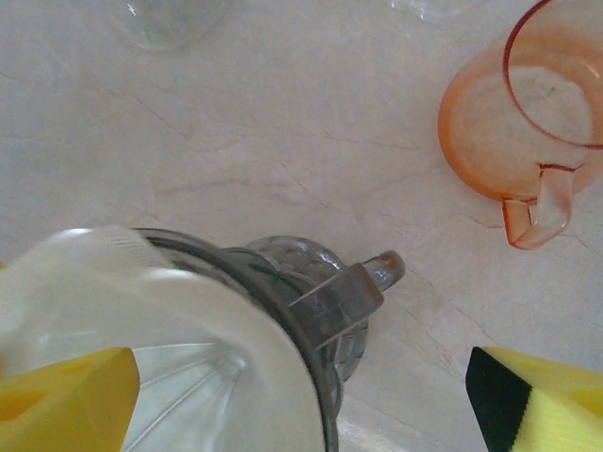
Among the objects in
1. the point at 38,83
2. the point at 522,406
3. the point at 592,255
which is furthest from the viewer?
the point at 38,83

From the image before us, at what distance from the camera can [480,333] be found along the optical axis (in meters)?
0.237

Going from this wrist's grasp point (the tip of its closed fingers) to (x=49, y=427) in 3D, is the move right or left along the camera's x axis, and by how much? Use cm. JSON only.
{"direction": "left", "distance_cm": 4.4}

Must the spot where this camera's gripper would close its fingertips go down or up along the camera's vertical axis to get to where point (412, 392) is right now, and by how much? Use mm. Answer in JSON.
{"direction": "down", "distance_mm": 74}

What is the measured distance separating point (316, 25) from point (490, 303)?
23.1 cm

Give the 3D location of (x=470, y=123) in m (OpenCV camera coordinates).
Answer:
(0.115, -0.069, 0.244)

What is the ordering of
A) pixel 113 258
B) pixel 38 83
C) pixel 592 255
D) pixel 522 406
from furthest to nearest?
pixel 38 83 > pixel 592 255 > pixel 113 258 > pixel 522 406

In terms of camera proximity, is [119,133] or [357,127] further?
[119,133]

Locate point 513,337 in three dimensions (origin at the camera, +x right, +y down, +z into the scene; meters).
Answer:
(0.138, 0.070, 0.233)

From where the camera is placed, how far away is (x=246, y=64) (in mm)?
283

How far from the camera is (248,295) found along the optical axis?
9.7cm

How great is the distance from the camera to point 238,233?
27.3 cm

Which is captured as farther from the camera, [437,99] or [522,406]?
[437,99]

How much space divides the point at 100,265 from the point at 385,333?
0.199 meters

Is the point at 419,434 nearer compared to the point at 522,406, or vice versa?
the point at 522,406

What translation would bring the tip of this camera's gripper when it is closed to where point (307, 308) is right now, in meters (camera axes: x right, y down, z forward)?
(0.002, -0.006, 0.041)

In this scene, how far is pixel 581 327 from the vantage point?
0.227m

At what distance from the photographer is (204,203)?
0.281 m

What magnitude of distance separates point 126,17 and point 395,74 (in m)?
0.228

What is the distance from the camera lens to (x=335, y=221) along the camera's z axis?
261mm

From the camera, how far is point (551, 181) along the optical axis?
17.3 cm

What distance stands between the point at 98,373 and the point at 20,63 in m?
0.365

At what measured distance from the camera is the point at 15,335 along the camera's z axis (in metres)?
0.101

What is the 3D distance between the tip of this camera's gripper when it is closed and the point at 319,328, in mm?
40

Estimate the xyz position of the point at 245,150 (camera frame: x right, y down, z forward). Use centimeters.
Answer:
(-3.9, -5.8, 27.8)

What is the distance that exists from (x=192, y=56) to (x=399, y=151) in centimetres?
17.8

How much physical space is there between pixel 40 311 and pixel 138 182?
20.8 cm
